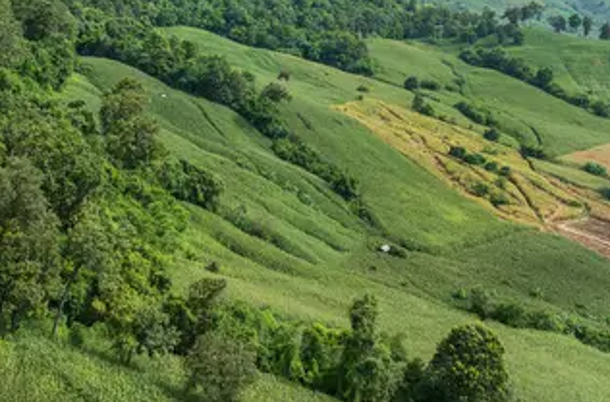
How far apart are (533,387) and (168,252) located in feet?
137

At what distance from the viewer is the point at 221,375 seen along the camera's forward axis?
45851 mm

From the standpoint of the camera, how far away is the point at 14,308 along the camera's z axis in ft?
151

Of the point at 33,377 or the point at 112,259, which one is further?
the point at 112,259

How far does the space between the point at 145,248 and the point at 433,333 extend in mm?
36590

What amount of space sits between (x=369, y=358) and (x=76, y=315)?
25.4m

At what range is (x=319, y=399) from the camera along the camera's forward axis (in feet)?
189

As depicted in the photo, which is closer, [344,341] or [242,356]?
[242,356]

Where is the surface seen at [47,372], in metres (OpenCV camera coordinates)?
(-17.86, 11.77, 44.54)

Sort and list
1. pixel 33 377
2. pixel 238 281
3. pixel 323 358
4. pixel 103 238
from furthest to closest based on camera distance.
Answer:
pixel 238 281 → pixel 323 358 → pixel 103 238 → pixel 33 377

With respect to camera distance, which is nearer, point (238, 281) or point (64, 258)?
point (64, 258)

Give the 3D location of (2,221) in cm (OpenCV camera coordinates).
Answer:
(-2310, 156, 4816)

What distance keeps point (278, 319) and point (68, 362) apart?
82.4ft

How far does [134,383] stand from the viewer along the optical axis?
47149 millimetres

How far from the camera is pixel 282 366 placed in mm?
60645

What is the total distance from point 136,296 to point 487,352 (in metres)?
30.6

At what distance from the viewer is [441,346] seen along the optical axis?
60.3 m

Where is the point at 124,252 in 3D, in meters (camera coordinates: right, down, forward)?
(-16.69, 4.69, 59.08)

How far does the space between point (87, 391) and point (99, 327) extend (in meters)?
10.9

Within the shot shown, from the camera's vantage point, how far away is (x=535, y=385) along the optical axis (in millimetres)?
72895

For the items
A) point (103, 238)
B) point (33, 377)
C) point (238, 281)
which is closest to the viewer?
point (33, 377)

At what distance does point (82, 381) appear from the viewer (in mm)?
44611

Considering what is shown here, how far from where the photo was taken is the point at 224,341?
4907cm
